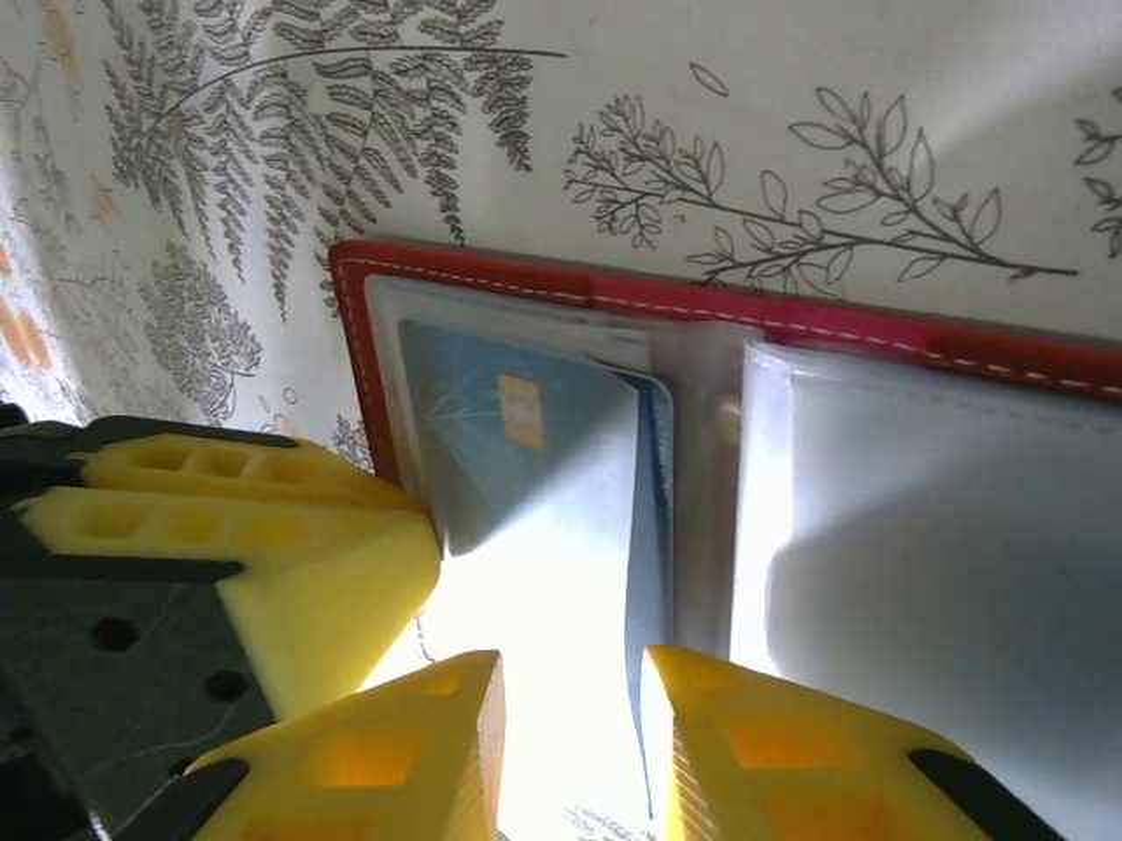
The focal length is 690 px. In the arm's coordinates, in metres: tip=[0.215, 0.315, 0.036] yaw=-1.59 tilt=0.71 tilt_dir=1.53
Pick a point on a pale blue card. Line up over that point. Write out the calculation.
Pale blue card: pixel (525, 456)
Where the gripper would land: (662, 600)
Offset right in the image ≈ -0.027 m
Offset up in the image ≈ 0.016 m
Image right, in the arm's axes = (cos(yaw), sin(yaw)) = (cos(-1.59), sin(-1.59)) = (-0.019, -1.000)
Image up, in the arm's axes = (-sin(yaw), cos(yaw)) = (1.000, -0.019)
Move = offset right × image right + offset up × image up = -0.027 × (-0.019, -1.000) + 0.016 × (1.000, -0.019) = (0.017, 0.027) m
Target = tip + move = (0.215, 0.315) + (0.017, 0.027) = (0.232, 0.342) m
Length of the move = √(0.017² + 0.027²) = 0.032 m
Lined up already (within 0.02 m)? 0.032 ≥ 0.02, so no
